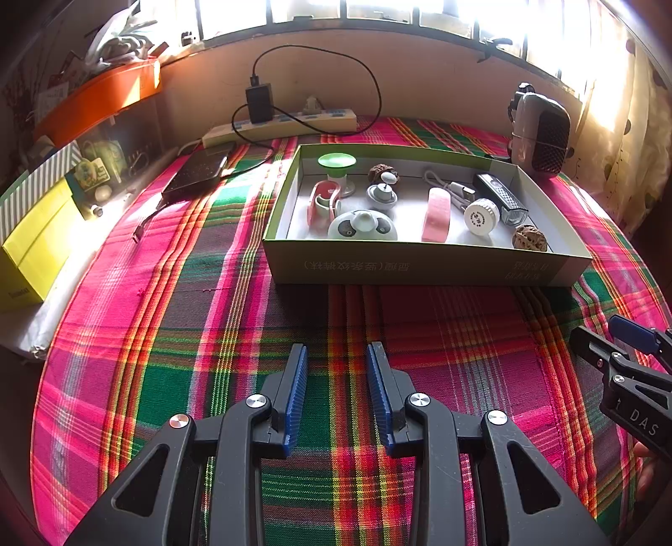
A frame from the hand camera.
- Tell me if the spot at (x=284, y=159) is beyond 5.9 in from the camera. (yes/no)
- Yes
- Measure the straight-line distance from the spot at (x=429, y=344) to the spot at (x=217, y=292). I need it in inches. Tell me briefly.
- 5.2 in
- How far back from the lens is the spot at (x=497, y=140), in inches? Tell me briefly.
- It's 15.5 in away.
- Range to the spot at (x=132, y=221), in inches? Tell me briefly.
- Around 8.8 in.
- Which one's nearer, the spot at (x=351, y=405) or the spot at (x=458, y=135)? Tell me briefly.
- The spot at (x=351, y=405) is closer.
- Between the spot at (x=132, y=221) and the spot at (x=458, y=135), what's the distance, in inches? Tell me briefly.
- I'd say 20.9 in.
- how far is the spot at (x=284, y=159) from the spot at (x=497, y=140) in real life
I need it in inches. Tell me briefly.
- That's roughly 17.0 in.
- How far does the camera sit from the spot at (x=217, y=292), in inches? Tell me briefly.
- The camera is 6.2 in from the spot at (x=217, y=292).
